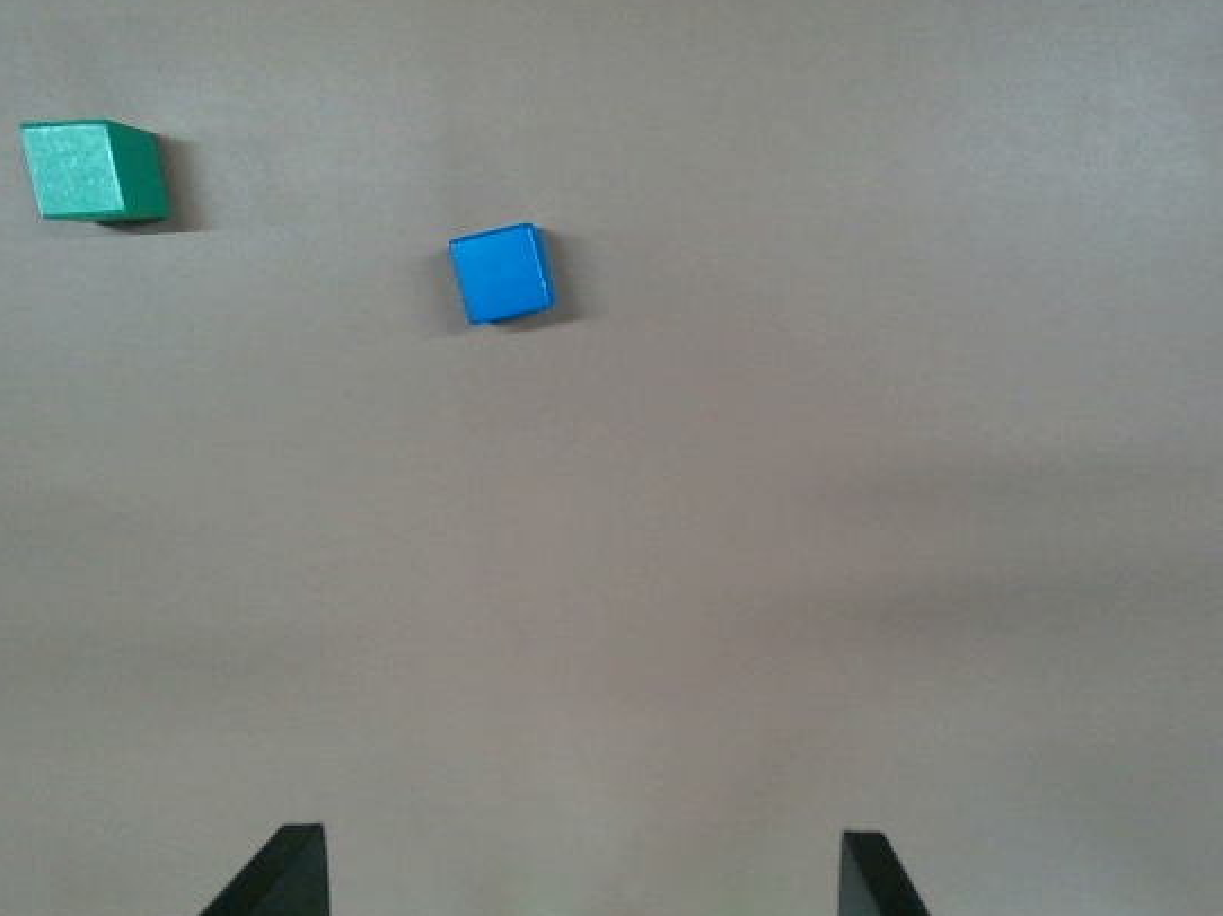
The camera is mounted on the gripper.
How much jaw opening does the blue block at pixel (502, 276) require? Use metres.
0.054 metres, roughly.
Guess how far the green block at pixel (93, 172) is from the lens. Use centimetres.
Roughly 48.1 centimetres from the viewpoint.
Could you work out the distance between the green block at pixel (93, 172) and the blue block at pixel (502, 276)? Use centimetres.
About 23.1 centimetres.
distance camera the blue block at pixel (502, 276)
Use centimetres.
About 50.9 centimetres from the camera.
